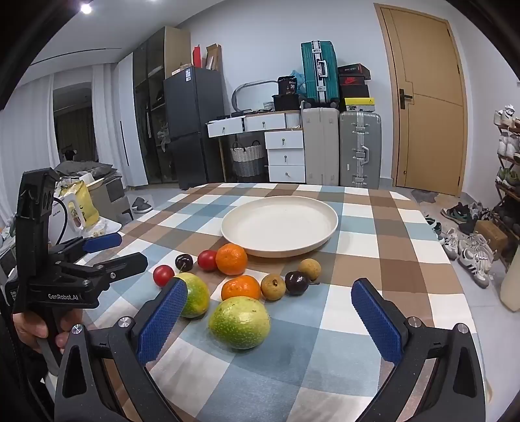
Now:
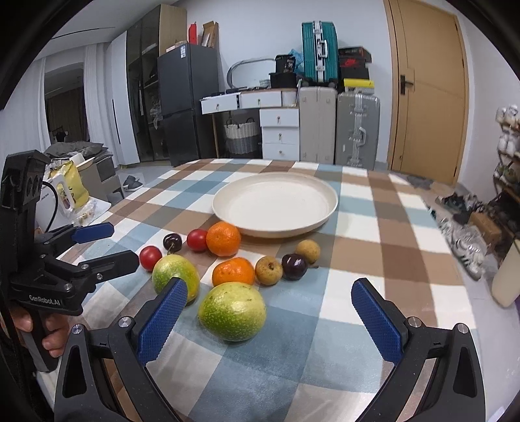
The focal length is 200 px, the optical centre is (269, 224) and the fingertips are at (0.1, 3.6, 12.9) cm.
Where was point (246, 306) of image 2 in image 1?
[251, 316]
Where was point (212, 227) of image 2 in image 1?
[221, 248]
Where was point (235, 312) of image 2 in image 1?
[241, 321]
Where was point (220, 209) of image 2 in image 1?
[228, 231]
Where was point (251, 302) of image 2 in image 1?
[256, 312]
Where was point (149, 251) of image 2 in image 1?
[162, 270]
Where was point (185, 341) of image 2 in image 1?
[196, 350]
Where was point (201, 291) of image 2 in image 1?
[212, 306]
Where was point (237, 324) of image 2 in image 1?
[243, 332]
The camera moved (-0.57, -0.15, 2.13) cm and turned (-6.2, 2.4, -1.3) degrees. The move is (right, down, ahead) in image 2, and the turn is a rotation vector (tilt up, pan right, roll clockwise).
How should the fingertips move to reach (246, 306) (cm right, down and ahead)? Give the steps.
Match in image 1: (251, 316)
Lens distortion: too large to triangulate
Depth ≈ 13.5 cm
Right of the camera ≈ -1.7 cm
Down from the camera ≈ 5.9 cm
Offset = (right, down, depth) − fingertips = (-1.7, 5.9, 13.5) − (0.1, 3.6, 12.9) = (-1.8, 2.3, 0.6) cm
Is that point where the fingertips would close? no
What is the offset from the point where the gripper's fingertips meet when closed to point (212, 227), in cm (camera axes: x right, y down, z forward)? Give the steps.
Match in image 1: (221, 248)
Lens distortion: small
Without the rotation = (221, 248) rotated by (6.2, -2.4, 1.3) degrees = (212, 225)
Shift in y = 225 − 227 = -2 px, too small to triangulate
Depth ≈ 23.9 cm
Right of the camera ≈ -7.0 cm
Down from the camera ≈ 0.4 cm
Offset = (right, down, depth) − fingertips = (-7.0, 0.4, 23.9) − (0.1, 3.6, 12.9) = (-7.1, -3.2, 11.0) cm
Is that point where the fingertips would close? no
